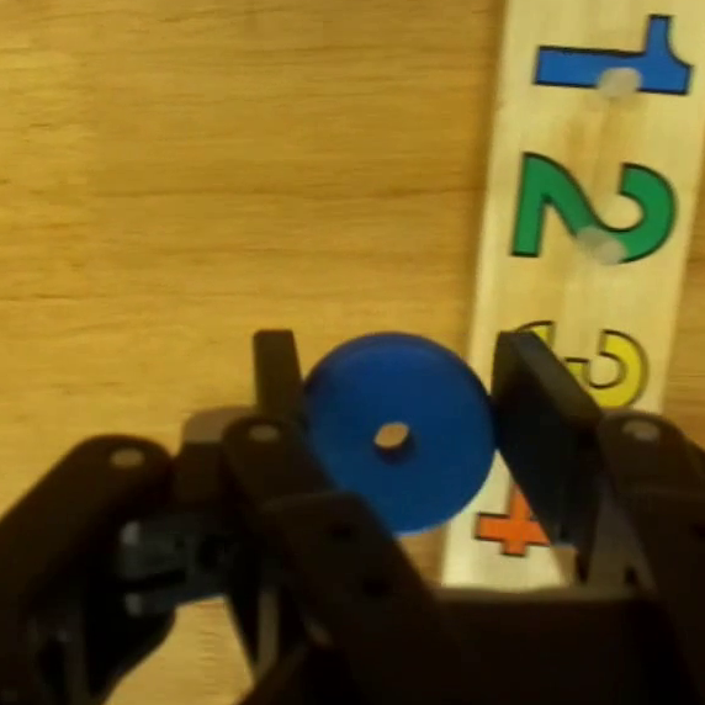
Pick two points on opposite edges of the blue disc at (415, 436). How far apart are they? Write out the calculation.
True size ~ 3.7 cm
Edge pixels: (323, 359), (478, 488)
Size in the image = sqrt((478 - 323)**2 + (488 - 359)**2) = 202 px
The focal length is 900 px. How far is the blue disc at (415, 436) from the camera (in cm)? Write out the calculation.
Depth = focal length * true size / size in the image = 900 * 3.7 / 202 = 16.5 cm
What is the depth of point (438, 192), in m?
0.254
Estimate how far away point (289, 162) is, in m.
0.256
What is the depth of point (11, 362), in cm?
28.0
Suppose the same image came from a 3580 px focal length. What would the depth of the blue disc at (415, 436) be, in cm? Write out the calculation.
Depth = focal length * true size / size in the image = 3580 * 3.7 / 202 = 65.6 cm
